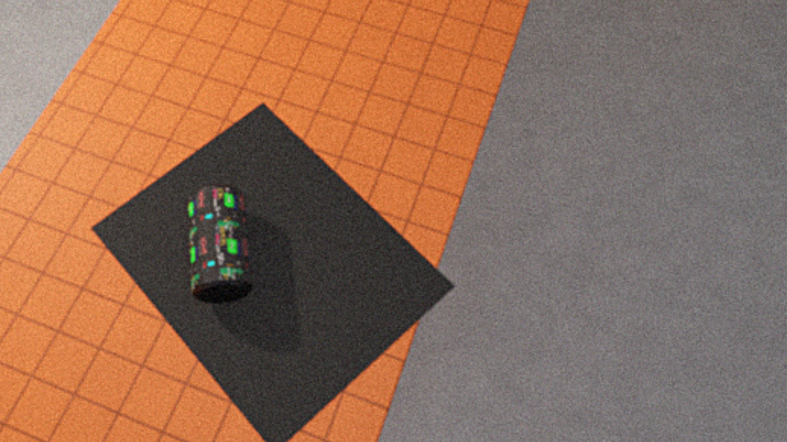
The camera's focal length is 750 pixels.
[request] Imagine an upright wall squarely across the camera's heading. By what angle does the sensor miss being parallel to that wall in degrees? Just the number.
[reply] 64
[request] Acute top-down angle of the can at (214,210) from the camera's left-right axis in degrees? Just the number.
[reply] 80
